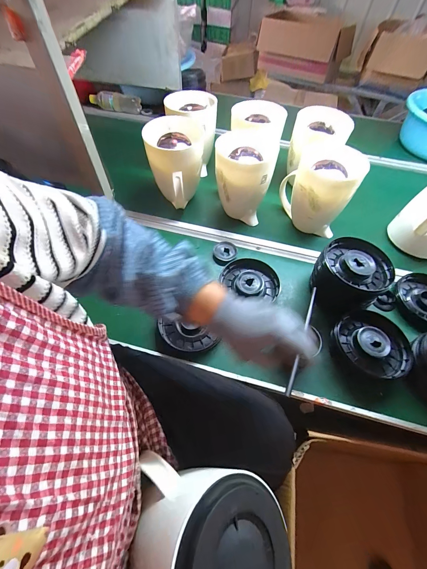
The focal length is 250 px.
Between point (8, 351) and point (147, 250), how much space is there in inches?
6.84

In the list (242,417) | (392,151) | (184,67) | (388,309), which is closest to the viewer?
(242,417)

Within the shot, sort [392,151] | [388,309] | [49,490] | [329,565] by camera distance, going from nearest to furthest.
1. [49,490]
2. [388,309]
3. [329,565]
4. [392,151]

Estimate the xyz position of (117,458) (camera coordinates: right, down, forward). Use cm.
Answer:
(-9.0, 16.3, 23.4)

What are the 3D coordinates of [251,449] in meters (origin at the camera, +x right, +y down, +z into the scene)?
(0.056, 0.241, 0.364)

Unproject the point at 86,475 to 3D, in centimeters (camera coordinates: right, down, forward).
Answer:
(-10.0, 15.0, 19.6)

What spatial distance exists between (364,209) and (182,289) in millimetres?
702

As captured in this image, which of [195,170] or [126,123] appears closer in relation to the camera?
[195,170]

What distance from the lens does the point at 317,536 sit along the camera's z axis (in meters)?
0.679

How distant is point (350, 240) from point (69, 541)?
1.982ft

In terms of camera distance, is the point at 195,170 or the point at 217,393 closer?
the point at 217,393

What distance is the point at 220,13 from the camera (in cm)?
136.8

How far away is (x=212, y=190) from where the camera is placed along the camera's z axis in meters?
0.753

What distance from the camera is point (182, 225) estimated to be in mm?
674

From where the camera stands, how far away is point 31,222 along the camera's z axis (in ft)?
0.696

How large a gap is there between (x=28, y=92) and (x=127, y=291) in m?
0.483

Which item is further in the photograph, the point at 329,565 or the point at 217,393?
the point at 329,565

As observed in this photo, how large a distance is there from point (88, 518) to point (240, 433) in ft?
0.763

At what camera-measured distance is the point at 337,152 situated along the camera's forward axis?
0.564 meters

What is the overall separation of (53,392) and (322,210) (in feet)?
2.087

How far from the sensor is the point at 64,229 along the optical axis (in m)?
0.250

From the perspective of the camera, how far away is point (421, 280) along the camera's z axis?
597mm

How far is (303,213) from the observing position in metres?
0.653
